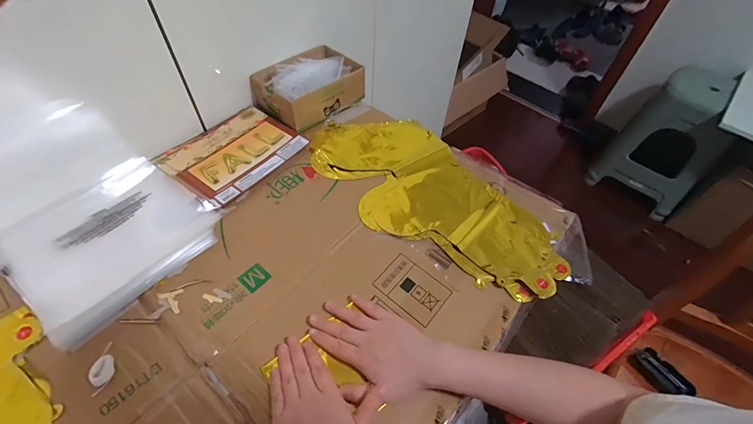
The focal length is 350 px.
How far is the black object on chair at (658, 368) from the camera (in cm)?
76.1
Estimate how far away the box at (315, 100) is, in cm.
68.1
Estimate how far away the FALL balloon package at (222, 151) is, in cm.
60.0
